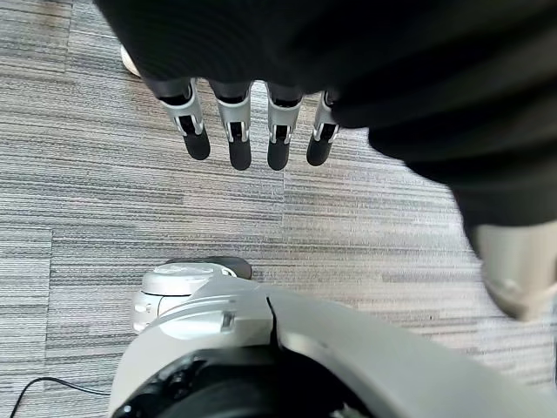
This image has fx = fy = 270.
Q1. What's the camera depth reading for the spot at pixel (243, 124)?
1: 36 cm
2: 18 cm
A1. 2

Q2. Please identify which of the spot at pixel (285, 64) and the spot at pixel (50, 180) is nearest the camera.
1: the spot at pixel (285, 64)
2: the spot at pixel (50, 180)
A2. 1

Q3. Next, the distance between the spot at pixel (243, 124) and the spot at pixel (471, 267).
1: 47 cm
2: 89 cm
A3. 2

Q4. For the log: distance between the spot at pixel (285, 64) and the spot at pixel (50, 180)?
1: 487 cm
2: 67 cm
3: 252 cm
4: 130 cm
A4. 2

